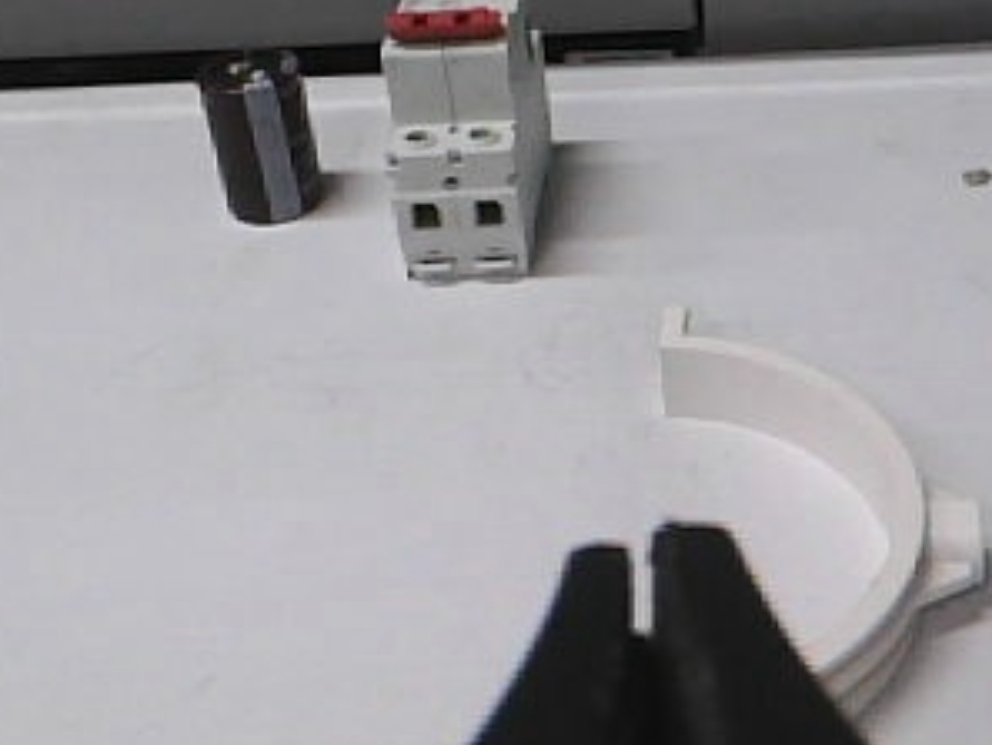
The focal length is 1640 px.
Quick one: is the dark cylinder under 6cm wide?
Yes
What's your best estimate of how long the dark cylinder is? Give it in cm.
5.1
Checking: how far is the dark cylinder from my camera right now? Give it in cm.
48.2
